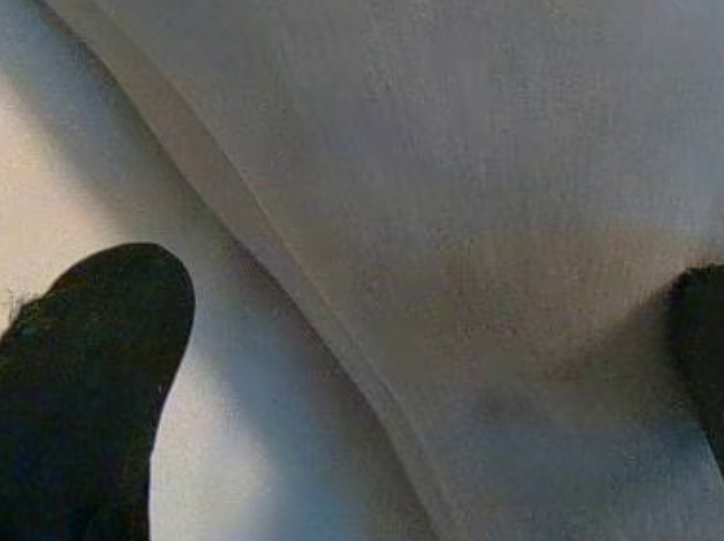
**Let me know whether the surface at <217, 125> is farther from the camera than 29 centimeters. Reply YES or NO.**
NO

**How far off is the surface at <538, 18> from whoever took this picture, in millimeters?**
Approximately 106 millimeters

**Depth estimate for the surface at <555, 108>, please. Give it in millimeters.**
Approximately 102 millimeters

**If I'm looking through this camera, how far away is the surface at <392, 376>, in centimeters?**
Approximately 11 centimeters

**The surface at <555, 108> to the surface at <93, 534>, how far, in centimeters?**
Approximately 7 centimeters

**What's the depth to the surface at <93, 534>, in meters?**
Approximately 0.07 meters

